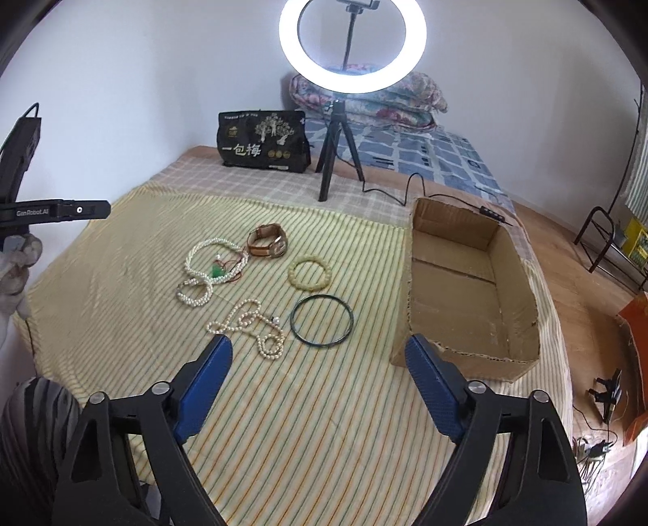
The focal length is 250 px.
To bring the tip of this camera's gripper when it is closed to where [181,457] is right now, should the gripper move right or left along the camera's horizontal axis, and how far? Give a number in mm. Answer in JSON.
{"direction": "left", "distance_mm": 35}

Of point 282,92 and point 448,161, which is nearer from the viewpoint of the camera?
point 448,161

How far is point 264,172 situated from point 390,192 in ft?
0.953

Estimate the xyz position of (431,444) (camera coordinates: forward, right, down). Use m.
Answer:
(0.176, 0.107, 0.166)

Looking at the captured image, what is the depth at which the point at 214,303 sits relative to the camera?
0.284 meters

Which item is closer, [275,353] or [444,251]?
[275,353]

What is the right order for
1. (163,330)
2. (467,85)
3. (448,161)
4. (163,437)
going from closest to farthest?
(163,437), (163,330), (448,161), (467,85)

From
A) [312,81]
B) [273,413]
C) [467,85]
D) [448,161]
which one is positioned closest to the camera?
[273,413]

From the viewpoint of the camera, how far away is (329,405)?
20.9 centimetres

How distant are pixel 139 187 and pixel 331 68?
50.9 centimetres

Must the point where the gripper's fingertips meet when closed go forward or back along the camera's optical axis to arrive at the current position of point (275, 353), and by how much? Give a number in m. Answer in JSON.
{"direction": "forward", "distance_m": 0.116}

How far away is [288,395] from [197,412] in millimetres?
164

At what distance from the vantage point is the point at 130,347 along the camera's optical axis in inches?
9.02

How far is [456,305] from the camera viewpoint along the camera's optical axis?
0.285 m

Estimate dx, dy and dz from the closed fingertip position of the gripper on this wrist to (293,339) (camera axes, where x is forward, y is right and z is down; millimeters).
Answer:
(130, -28, 38)

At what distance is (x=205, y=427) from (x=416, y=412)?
20.3 cm

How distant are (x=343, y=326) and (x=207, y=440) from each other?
0.188 meters

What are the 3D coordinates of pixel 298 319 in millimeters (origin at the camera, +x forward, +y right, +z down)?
(276, -23, 56)

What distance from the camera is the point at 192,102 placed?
1.863ft

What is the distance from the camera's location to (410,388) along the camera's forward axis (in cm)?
22.0

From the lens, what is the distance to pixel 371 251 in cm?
36.0

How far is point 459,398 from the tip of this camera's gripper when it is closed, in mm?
80

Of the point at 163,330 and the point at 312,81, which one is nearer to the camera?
the point at 163,330

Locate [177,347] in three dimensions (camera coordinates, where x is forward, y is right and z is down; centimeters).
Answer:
(23.9, -16.0, 8.8)

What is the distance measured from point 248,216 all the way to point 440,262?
320mm

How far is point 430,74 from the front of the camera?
1.060 meters

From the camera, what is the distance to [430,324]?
0.864ft
